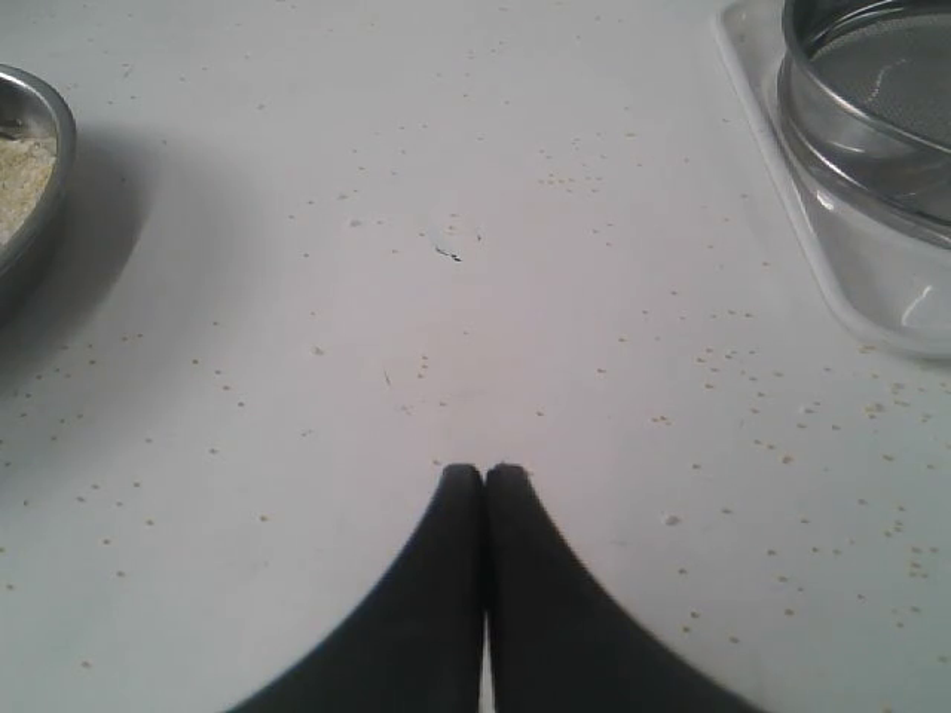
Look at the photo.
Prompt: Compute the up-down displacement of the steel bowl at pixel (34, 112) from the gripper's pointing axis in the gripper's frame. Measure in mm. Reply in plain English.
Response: Moving 42 millimetres up aligns it.

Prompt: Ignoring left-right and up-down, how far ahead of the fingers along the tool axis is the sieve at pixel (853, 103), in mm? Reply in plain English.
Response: Around 203 millimetres to go.

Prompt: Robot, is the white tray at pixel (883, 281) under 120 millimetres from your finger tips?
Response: no

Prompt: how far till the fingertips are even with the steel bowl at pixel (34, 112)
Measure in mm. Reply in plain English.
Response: Close to 277 millimetres.

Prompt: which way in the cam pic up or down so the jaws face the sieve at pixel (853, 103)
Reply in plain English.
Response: Should be up.

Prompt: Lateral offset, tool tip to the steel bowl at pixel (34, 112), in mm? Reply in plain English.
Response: Close to 218 millimetres left.

